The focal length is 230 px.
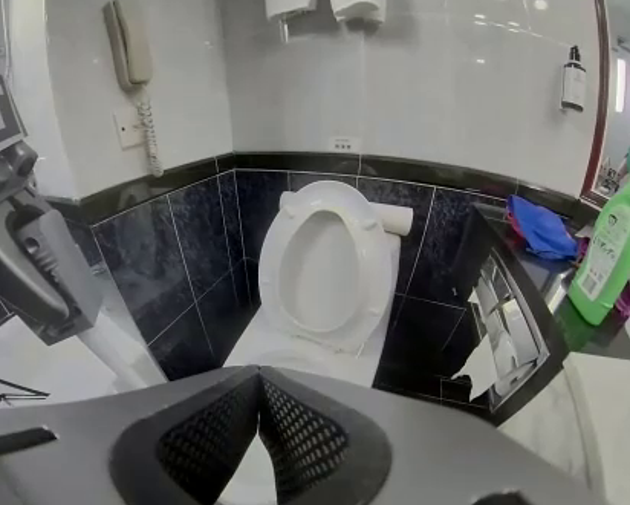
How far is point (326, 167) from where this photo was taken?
2.345 ft

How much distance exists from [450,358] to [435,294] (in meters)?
0.358

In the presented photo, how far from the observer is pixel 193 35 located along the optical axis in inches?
17.87

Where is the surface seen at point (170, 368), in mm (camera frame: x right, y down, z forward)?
(-486, 417, 653)

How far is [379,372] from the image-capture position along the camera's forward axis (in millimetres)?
1034

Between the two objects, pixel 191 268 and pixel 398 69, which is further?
pixel 191 268

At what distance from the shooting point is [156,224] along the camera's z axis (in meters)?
0.516

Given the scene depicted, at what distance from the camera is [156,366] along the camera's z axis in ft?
1.947

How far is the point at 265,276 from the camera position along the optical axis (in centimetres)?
64.0

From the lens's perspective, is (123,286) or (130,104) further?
(123,286)

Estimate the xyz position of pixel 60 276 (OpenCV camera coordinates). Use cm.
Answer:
(-17.6, 1.9, 10.0)

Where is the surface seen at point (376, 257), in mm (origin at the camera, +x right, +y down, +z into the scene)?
(142, 12, 538)

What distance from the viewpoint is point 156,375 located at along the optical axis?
0.608m

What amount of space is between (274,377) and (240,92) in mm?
847

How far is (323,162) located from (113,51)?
633 millimetres

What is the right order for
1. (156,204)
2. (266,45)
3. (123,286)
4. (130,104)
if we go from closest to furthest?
(130,104) → (123,286) → (156,204) → (266,45)

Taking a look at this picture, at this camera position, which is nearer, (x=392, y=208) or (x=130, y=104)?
(x=130, y=104)

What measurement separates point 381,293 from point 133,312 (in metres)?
0.644

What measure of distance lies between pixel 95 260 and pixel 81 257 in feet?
1.401

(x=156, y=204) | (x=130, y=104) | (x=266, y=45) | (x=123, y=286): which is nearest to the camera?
(x=130, y=104)

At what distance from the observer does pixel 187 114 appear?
52.7 cm

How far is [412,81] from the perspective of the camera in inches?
20.96

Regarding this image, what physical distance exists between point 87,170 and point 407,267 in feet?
3.073
